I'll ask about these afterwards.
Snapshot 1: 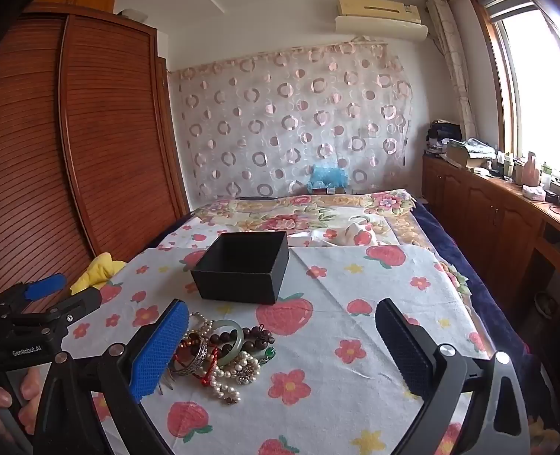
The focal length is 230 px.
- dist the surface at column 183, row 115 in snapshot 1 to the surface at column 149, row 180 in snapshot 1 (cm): 129.1
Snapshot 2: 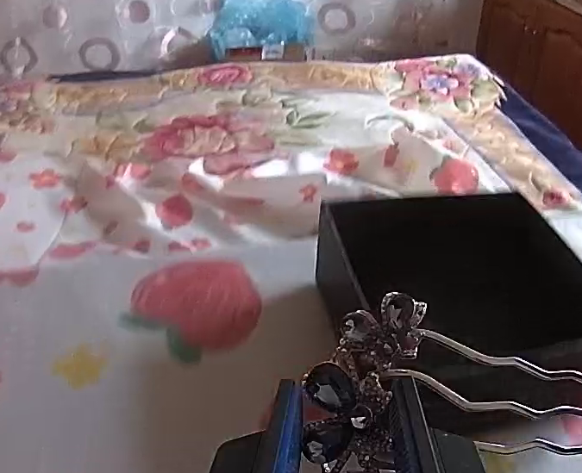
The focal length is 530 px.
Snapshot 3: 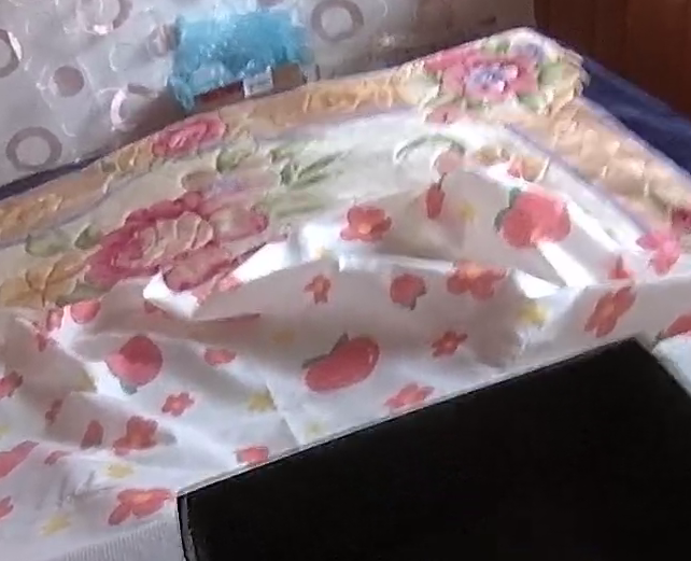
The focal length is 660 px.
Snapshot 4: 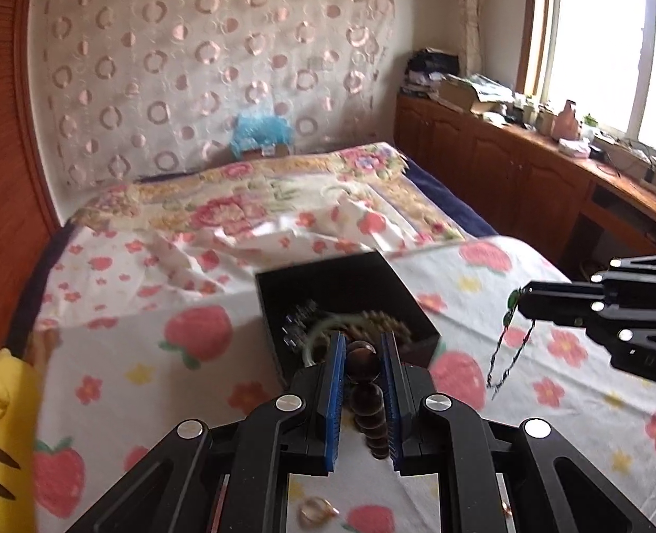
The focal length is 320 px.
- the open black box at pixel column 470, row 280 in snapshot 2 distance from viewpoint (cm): 31.0
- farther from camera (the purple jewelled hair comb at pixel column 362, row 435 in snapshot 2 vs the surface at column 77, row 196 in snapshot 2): surface at column 77, row 196 in snapshot 2
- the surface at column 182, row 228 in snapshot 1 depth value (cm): 117.7
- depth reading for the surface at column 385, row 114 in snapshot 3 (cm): 115.3
